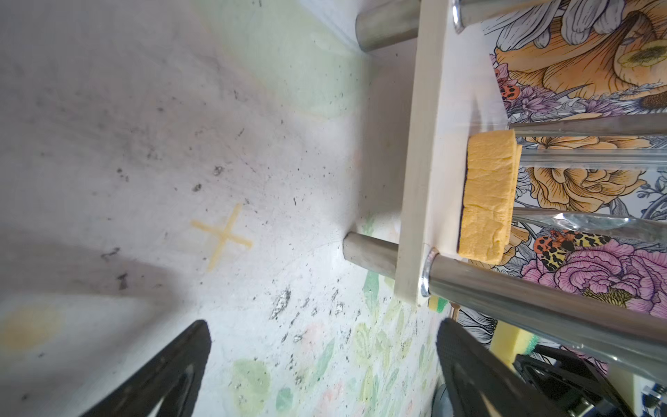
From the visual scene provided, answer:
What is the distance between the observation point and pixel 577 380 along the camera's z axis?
277 mm

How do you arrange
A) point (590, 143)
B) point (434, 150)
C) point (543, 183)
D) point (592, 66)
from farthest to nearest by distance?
1. point (543, 183)
2. point (590, 143)
3. point (592, 66)
4. point (434, 150)

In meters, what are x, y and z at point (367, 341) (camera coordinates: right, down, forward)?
(0.044, 0.139, 0.248)

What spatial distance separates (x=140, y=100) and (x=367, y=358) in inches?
11.01

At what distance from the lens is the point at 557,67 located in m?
0.48

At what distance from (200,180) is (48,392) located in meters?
0.08

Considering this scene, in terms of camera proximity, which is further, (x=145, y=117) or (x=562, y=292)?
(x=562, y=292)

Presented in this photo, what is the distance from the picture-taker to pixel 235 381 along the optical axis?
12.9 cm

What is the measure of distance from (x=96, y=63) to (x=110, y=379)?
0.341 ft

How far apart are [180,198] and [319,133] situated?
9.1 cm

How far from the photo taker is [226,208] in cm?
11.3

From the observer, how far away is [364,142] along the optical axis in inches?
7.82

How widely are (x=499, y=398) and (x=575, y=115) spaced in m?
0.79

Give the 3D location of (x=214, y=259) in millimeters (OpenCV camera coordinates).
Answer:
(-53, 26, 112)

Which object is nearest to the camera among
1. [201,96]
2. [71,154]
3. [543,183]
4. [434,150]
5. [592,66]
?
[71,154]

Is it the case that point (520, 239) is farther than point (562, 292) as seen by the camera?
Yes

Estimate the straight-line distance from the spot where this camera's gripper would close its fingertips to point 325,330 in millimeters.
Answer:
105

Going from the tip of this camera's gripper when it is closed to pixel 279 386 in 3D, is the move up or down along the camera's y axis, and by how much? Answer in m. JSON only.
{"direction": "down", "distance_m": 0.065}

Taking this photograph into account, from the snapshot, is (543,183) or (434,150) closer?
(434,150)

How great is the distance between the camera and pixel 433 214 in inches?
5.80

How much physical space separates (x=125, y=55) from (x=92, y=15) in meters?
0.01

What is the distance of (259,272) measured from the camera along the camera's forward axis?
0.13 meters

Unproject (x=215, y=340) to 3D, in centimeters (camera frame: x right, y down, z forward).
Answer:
(-5.5, 6.5, 11.7)

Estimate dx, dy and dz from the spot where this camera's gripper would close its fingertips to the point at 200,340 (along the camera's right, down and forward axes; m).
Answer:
(-0.046, -0.002, -0.007)

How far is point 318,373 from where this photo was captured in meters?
0.19

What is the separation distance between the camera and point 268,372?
0.15m

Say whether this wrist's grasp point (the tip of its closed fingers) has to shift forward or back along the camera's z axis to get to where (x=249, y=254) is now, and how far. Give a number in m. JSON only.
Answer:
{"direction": "forward", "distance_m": 0.032}
